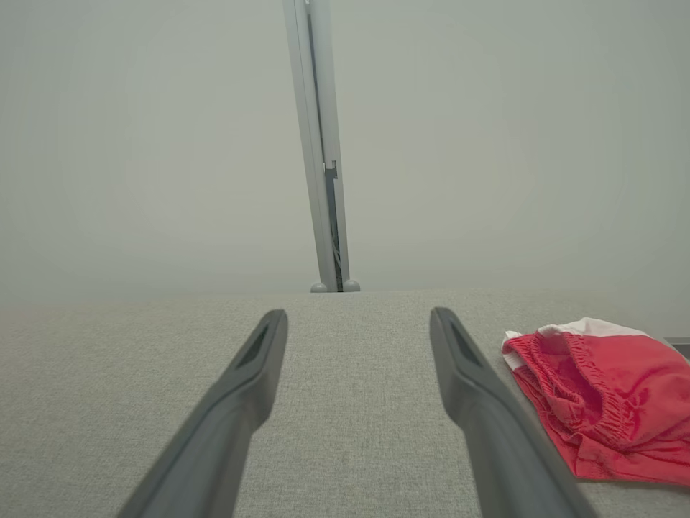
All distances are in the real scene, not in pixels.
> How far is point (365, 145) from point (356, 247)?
21.0 centimetres.
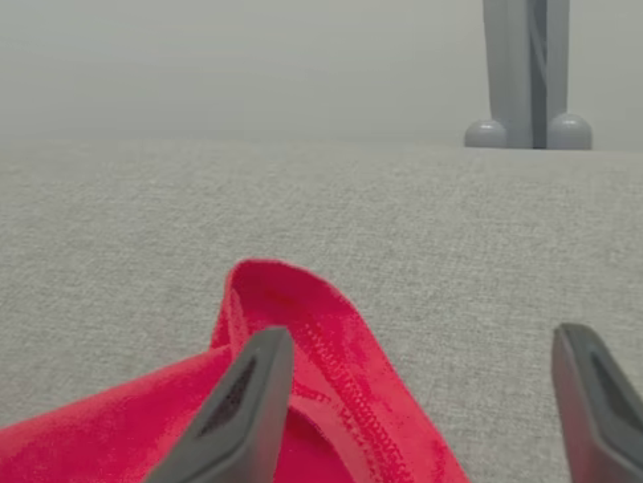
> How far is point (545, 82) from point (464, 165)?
32.1 centimetres.
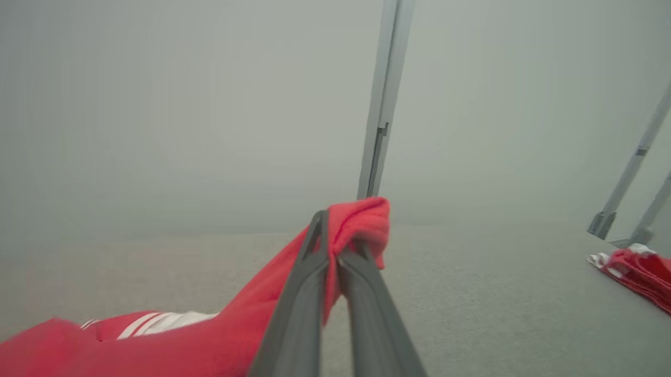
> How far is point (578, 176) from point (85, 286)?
129.8 centimetres.
